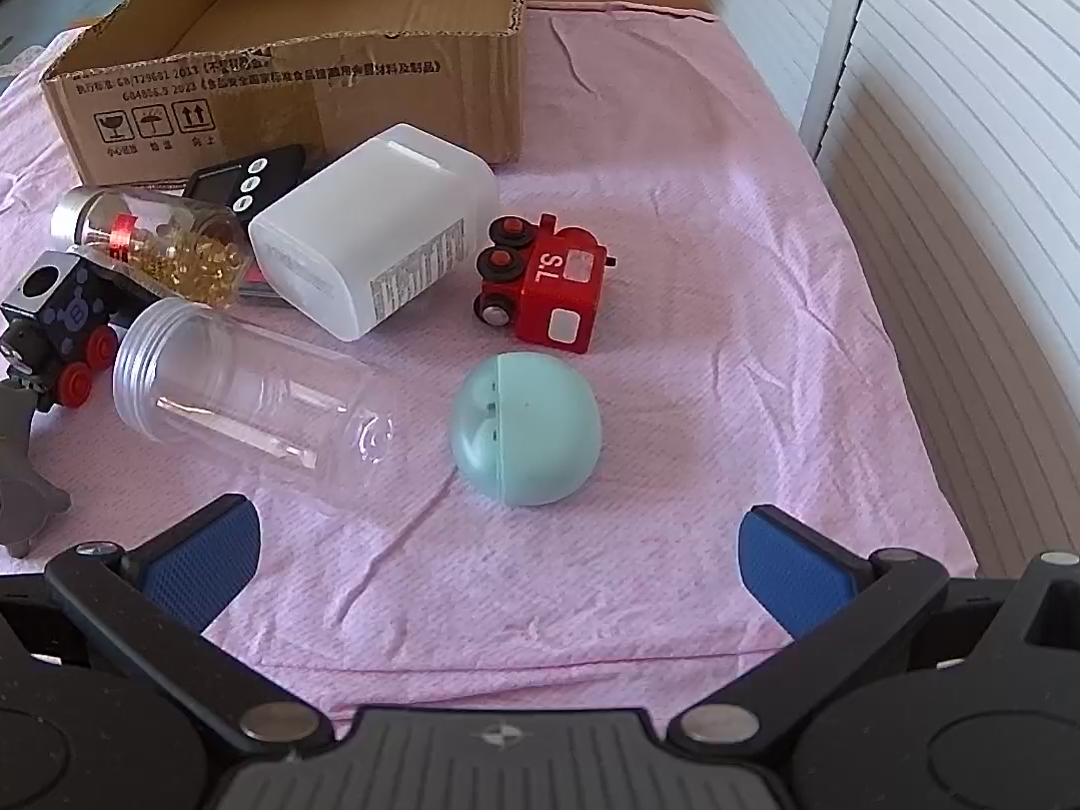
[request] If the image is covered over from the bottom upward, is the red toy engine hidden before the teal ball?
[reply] no
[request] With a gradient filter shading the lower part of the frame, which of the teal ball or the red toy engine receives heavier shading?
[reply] the teal ball
